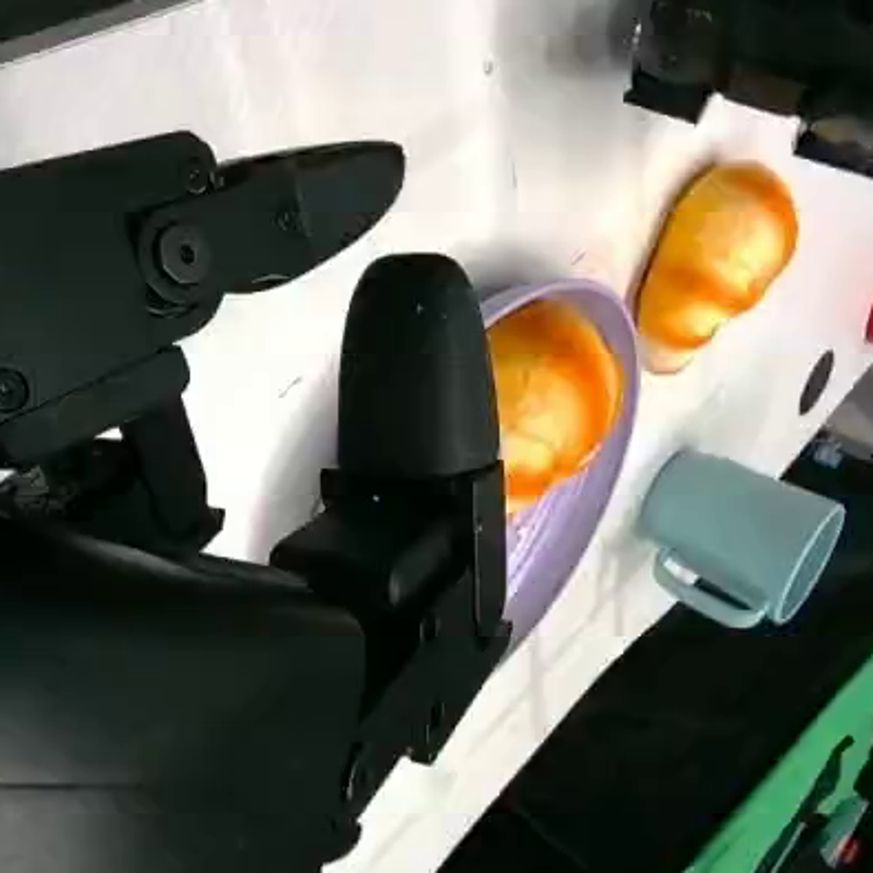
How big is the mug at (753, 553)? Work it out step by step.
Real size ≈ 10.8 cm
Edges: (639, 509), (818, 578)
Size in pixels = sqrt((818 - 639)^2 + (578 - 509)^2) = 192 px
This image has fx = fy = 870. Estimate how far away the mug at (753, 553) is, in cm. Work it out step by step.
Depth = focal length * real size / size in pixels = 870 * 10.8 / 192 = 48.9 cm
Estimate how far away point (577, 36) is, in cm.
30.1
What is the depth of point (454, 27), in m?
0.255
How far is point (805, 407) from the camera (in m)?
0.704
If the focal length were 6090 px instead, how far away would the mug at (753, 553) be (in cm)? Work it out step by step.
Depth = focal length * real size / size in pixels = 6090 * 10.8 / 192 = 342.6 cm
